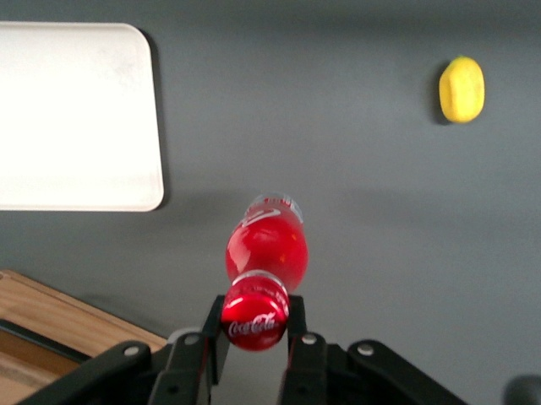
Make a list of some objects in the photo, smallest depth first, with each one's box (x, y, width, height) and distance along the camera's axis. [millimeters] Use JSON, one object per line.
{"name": "brown wooden box", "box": [0, 270, 166, 135], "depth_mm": 409}
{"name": "yellow lemon", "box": [439, 56, 45, 67], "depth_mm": 419}
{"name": "white tray", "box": [0, 22, 163, 189], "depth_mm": 477}

